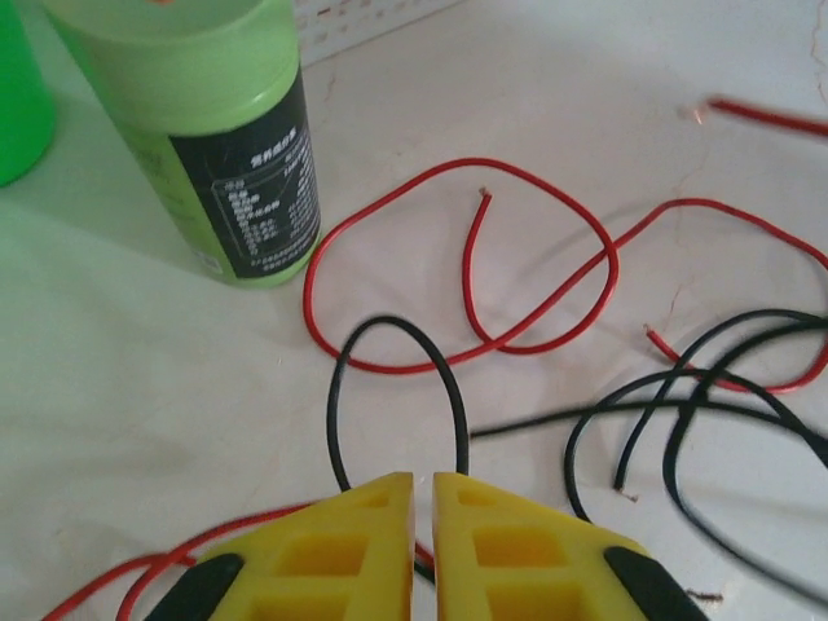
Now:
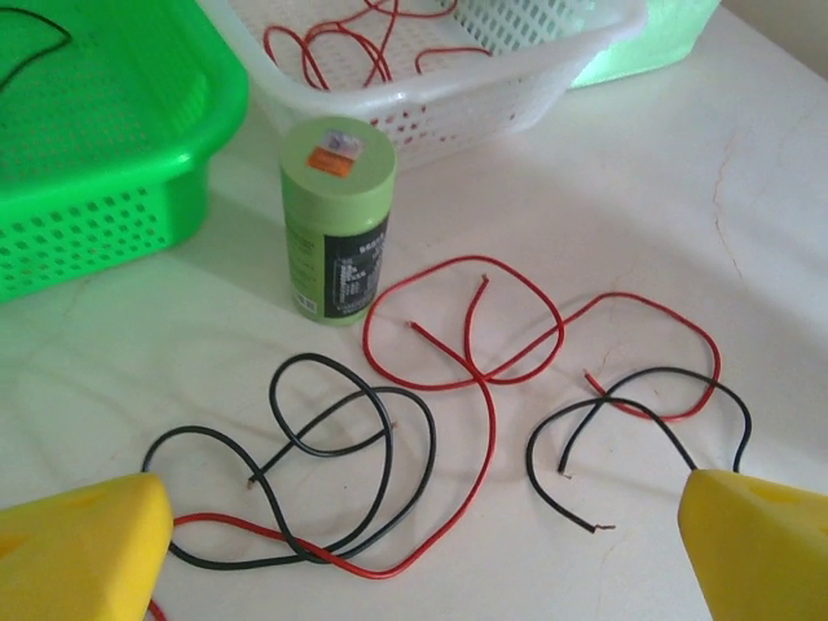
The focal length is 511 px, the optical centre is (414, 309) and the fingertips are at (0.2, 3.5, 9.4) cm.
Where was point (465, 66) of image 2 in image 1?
out of view
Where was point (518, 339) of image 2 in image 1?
[531, 281]
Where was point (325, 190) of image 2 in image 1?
[130, 32]
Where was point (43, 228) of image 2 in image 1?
out of view
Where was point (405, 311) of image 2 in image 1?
[368, 255]
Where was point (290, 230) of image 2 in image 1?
[123, 135]
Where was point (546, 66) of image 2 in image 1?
out of view
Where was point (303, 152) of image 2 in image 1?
out of view
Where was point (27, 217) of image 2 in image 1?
out of view
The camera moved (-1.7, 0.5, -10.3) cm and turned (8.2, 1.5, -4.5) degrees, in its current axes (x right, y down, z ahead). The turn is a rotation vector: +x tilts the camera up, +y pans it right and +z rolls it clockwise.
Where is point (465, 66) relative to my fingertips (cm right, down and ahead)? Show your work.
Same point in image 1: out of view, so can't triangulate
Depth ≈ 26.2 cm
Right of the camera = (x - centre x) * depth / focal length = (465 - 414) * 26.2 / 511 = 2.6 cm
Down from the camera = (y - centre y) * depth / focal length = (66 - 309) * 26.2 / 511 = -12.5 cm
From the fingertips = (right, down, depth) - fingertips = (2.6, -12.5, 26.2) - (0.2, 3.5, 9.4) = (2.4, -16.0, 16.8) cm
Between the fingers? no
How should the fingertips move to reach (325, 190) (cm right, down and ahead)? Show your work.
Same point in image 1: (130, 32)
Lens distortion: small
With the camera's turn undone = (130, 32) rotated by (-8.2, -1.5, 4.5) degrees = (151, 97)
Parallax in x = 151 - 325 = -174 px
Pixels from centre = 151 - 414 = -263 px
Depth = (focal length * move right - pixels from centre * move ahead) / parallax = (511 * (-1.7) - (-263) * (-10.3)) / (-174) = (-868.7 - 2708.9) / (-174) = -3577.6 / (-174) = 20.6 cm
Right of the camera = (x - centre x) * depth / focal length = (325 - 414) * 20.6 / 511 = -3.6 cm
Down from the camera = (y - centre y) * depth / focal length = (190 - 309) * 20.6 / 511 = -4.8 cm
From the fingertips = (right, down, depth) - fingertips = (-3.6, -4.8, 20.6) - (0.2, 3.5, 9.4) = (-3.8, -8.3, 11.2) cm
Between the fingers? no
